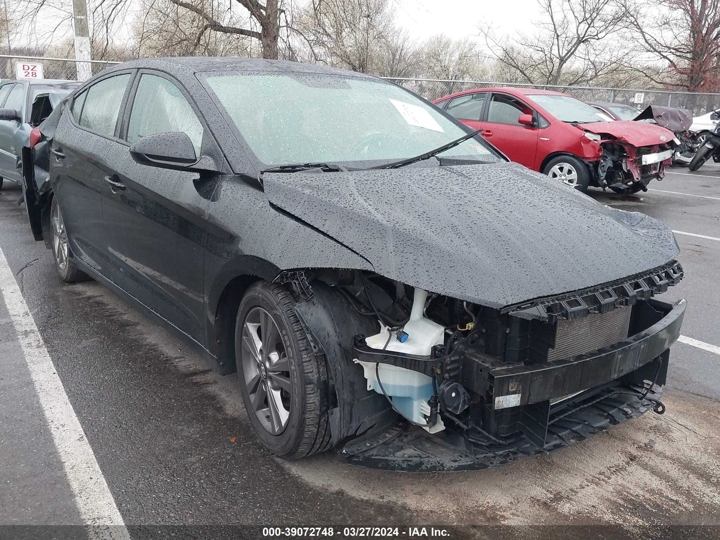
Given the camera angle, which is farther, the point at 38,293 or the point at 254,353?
the point at 38,293

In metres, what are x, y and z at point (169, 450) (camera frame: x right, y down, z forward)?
(-0.88, 0.83, 2.92)

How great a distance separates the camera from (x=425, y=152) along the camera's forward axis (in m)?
3.44

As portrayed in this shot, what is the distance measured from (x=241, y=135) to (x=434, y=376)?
58.8 inches

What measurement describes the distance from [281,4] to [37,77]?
24.0 feet

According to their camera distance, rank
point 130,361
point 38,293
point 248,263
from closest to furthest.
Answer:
1. point 248,263
2. point 130,361
3. point 38,293

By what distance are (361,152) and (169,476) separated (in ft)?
5.85

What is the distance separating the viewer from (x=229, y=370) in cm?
314

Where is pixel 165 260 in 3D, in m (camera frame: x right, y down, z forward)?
(-1.03, -0.05, 3.36)

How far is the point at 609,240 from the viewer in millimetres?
2699

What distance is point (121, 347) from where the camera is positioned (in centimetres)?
411

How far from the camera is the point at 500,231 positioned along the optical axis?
8.33ft

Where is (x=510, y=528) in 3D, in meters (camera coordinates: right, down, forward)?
(0.57, 0.98, 2.41)

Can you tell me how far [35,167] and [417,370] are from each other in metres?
4.41

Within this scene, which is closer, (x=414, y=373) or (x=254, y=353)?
(x=414, y=373)

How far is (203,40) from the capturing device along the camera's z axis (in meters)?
18.6

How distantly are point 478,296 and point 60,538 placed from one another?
1.77 m

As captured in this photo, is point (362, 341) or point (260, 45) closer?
point (362, 341)

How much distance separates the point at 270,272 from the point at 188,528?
1023mm

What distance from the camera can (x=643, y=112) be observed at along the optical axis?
11078 mm

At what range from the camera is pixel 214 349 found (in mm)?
3105

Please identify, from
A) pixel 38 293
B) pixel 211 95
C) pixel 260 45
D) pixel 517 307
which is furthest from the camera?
pixel 260 45

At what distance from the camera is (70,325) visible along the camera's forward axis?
14.7 ft
